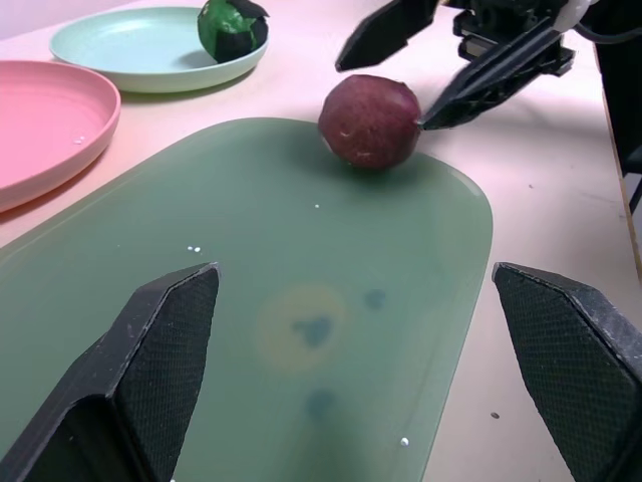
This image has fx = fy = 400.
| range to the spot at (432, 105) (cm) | 19 |
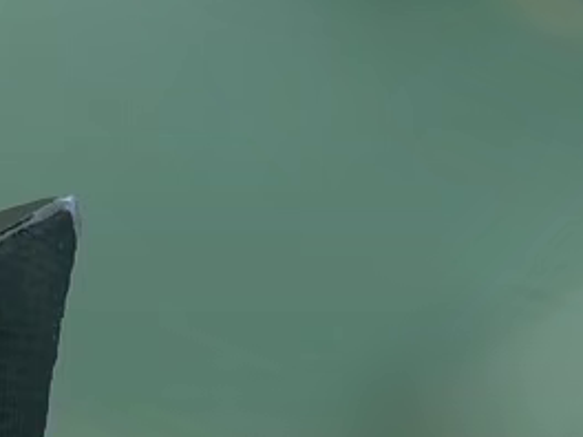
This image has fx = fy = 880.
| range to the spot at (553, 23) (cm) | 18 |
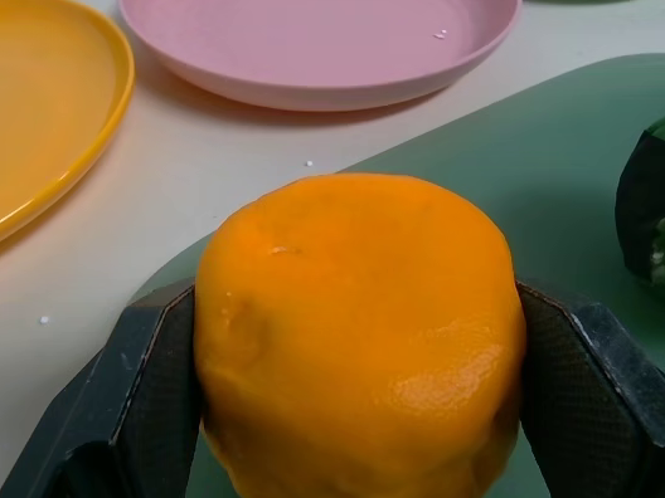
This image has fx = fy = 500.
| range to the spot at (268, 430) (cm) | 7 |
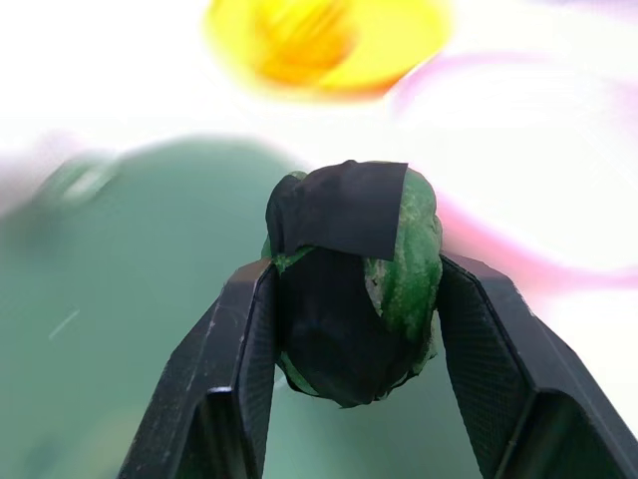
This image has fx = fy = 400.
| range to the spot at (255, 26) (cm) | 32 |
